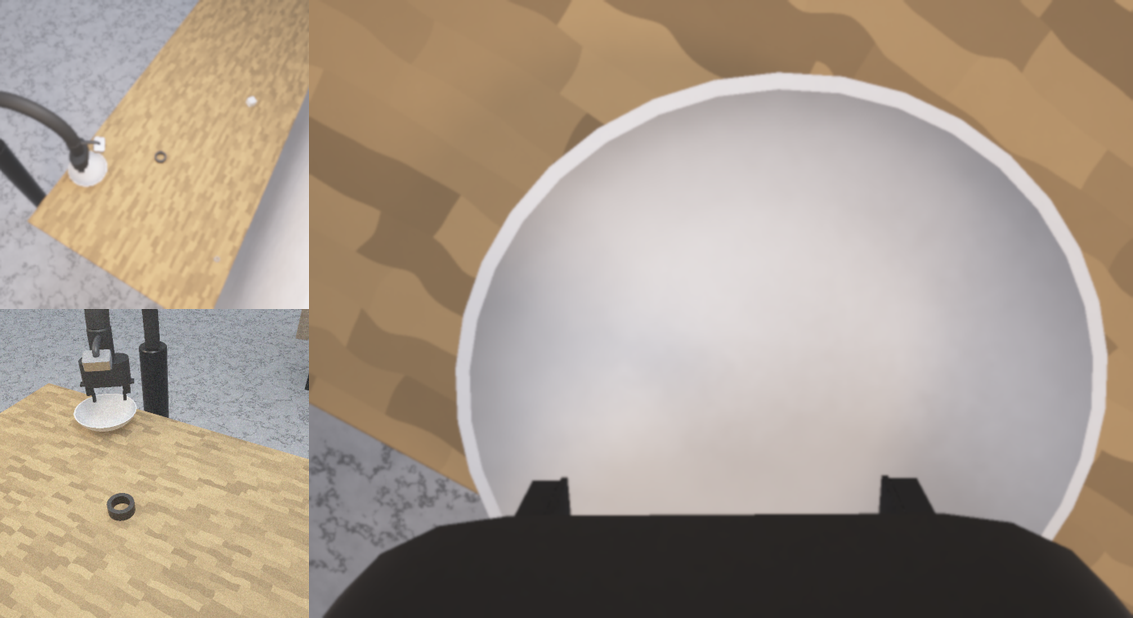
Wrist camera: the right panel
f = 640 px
Camera distance of the bowl @ [785, 317], in centimetres? Answer in JSON.

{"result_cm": 16.9}

what is distance of pixel [450, 90] to the camera
[centimetres] Answer in JSON.

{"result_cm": 15.9}

What's the 3D distance the bowl @ [785, 317] to pixel [450, 90], in centimetres? Answer in JSON.

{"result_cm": 10.1}

Estimate the true distance between pixel [816, 41] and pixel [842, 220]. [centimetres] Answer in JSON.

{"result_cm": 4.3}

